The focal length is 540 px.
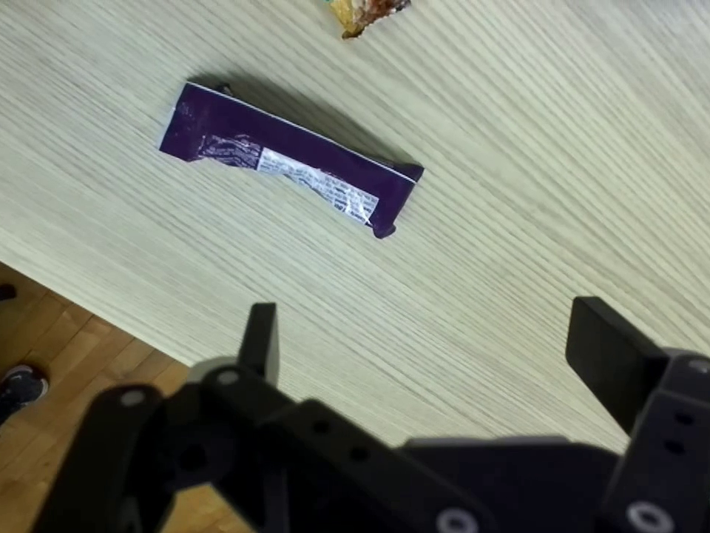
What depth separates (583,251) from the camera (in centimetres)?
34.6

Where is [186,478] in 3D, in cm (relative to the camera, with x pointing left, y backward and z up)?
(3.6, -11.5, -4.6)

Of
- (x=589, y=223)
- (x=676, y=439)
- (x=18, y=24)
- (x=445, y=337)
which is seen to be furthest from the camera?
(x=445, y=337)

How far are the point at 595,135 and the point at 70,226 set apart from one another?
1.061 feet

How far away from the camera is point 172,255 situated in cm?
35.2

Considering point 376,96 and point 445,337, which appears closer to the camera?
point 376,96

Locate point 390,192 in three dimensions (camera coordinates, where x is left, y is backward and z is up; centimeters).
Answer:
(-1.9, -30.1, 4.1)

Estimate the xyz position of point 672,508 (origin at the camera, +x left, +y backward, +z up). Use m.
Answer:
(-0.042, -0.075, -0.032)

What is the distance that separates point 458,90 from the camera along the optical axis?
29.5cm

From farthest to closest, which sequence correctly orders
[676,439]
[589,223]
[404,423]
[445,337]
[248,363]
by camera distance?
1. [404,423]
2. [445,337]
3. [589,223]
4. [248,363]
5. [676,439]

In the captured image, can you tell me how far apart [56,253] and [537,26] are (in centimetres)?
32.2

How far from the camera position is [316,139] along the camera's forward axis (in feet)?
0.92

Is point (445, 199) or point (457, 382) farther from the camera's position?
point (457, 382)

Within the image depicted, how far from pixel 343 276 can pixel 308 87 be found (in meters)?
0.12

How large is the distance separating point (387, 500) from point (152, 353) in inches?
56.27

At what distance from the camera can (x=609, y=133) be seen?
30.7cm

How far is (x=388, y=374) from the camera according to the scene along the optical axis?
40.1cm

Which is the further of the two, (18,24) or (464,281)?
(464,281)

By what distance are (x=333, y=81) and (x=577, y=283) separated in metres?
0.20

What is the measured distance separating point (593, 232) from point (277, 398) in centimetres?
28.6

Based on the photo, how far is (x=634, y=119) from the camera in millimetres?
303

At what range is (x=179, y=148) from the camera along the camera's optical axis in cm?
28.8

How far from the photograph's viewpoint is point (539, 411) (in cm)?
41.6
